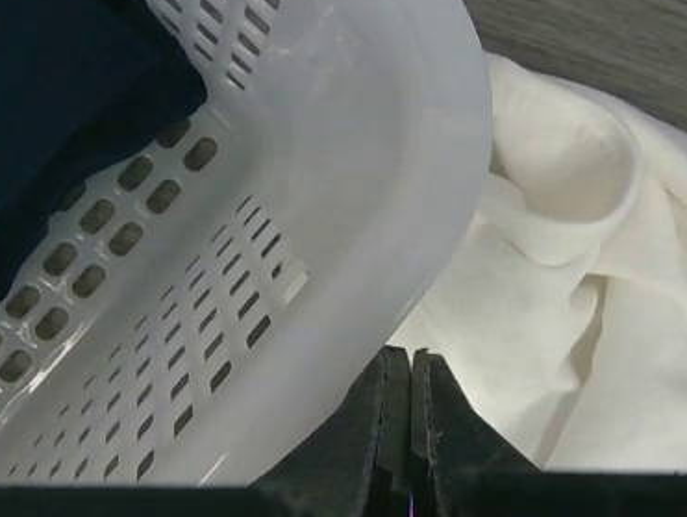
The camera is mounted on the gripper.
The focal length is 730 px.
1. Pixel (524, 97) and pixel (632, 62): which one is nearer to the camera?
Pixel (524, 97) sits closer.
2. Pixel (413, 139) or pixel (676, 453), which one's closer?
Pretty sure it's pixel (413, 139).
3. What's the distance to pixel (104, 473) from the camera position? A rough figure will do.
I'd say 18 centimeters.
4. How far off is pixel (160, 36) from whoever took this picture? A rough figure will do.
Close to 20 centimeters.
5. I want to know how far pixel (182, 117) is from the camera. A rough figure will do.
21 centimeters from the camera.
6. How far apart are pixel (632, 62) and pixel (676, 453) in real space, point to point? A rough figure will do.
Best guess: 12 centimeters.
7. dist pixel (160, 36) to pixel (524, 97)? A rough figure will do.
About 10 centimeters apart.
